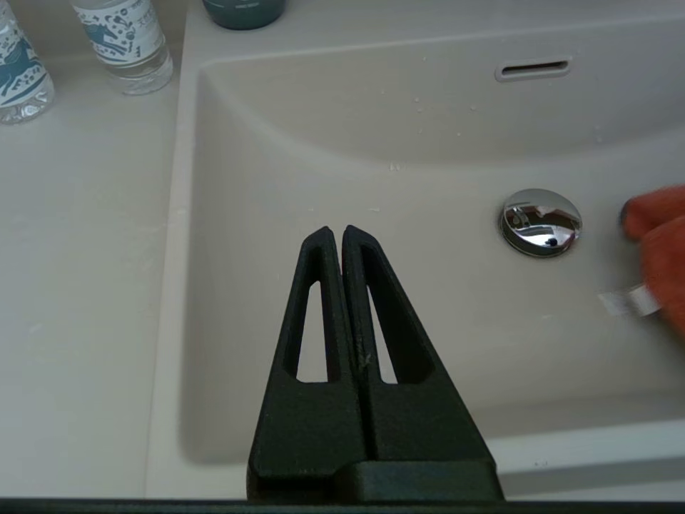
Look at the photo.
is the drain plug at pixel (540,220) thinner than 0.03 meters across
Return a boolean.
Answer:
False
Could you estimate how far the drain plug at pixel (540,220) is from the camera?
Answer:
41.0 centimeters
